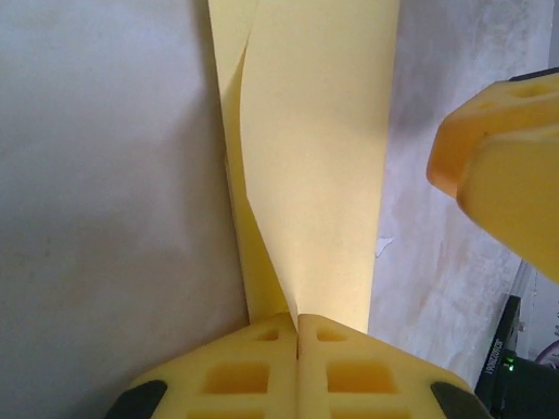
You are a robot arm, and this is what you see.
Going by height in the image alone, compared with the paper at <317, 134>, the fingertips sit lower.
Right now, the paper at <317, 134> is 5 centimeters from the gripper tips.
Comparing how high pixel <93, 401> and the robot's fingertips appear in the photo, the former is lower.
